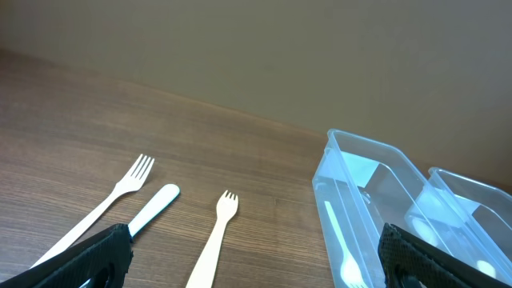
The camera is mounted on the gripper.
- distance from fingertips to the white fork located at (x=130, y=183): 0.28 m
